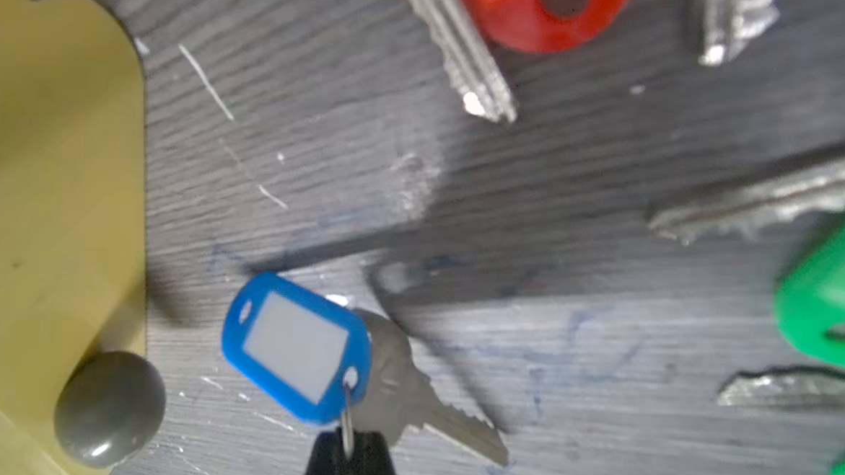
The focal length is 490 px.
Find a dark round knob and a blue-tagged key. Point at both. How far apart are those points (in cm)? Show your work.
Dark round knob: pixel (108, 414), depth ≈ 13.1 cm
Blue-tagged key: pixel (296, 342), depth ≈ 10.5 cm
Offset across the image ≈ 6.0 cm
Depth offset = 13.1 − 10.5 = 2.6 cm
Total distance = √(offset across the image² + depth offset²) = √(6.0² + 2.6²) = 6.5 cm
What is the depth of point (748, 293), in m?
0.076
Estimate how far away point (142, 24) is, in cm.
9.7
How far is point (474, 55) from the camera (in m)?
0.072
